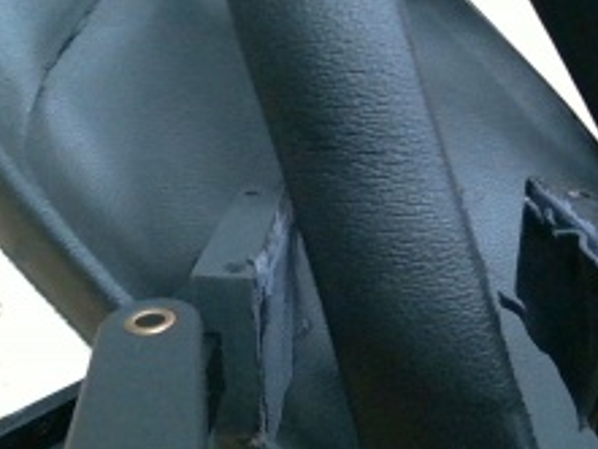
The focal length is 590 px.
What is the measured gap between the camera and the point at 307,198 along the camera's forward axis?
0.071m

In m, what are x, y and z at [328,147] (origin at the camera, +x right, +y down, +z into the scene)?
(0.004, -0.009, 0.069)

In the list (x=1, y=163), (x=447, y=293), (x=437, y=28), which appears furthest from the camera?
(x=437, y=28)

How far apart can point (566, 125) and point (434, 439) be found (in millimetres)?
102

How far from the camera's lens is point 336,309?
0.236 feet

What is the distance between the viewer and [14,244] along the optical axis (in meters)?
0.104

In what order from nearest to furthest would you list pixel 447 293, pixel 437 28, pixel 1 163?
pixel 447 293
pixel 1 163
pixel 437 28

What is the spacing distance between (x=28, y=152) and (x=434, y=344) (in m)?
0.076

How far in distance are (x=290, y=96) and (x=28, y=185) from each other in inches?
2.06

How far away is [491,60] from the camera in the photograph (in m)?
0.152

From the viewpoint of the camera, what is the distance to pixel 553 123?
144 mm

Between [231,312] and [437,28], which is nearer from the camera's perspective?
[231,312]

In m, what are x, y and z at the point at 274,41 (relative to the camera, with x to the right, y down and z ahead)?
(-0.003, -0.022, 0.069)

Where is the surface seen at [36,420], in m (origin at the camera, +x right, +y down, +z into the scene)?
(-0.029, 0.022, 0.067)

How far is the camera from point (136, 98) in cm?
12.1

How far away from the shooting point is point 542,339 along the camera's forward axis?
0.094 meters

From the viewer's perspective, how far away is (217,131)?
4.90 inches

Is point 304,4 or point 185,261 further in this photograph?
point 185,261

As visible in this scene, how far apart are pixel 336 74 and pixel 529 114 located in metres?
0.096

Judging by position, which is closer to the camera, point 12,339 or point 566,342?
point 566,342

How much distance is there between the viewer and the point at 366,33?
0.221 ft

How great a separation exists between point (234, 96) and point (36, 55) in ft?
0.126
